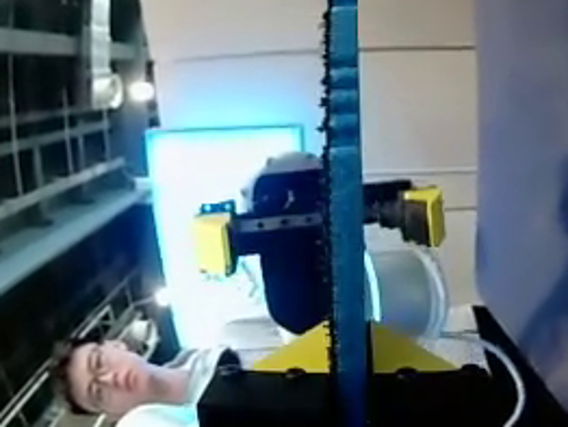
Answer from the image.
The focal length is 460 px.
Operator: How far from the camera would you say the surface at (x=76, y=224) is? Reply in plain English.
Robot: Looks like 5.84 m.
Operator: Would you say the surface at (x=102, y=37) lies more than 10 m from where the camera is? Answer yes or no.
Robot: no
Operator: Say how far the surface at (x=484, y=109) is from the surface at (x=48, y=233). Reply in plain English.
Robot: Straight line: 5.81 m.
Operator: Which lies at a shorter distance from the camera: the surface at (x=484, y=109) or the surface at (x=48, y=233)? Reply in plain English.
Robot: The surface at (x=484, y=109), I think.
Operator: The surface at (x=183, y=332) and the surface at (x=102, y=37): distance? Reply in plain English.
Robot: I'd say 5.03 m.
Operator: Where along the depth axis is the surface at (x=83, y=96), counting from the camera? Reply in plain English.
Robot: I'd say 5.92 m.
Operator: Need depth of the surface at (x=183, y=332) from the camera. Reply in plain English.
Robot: It's about 2.08 m away.
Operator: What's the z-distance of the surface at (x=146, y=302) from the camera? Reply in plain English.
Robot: 7.23 m, roughly.
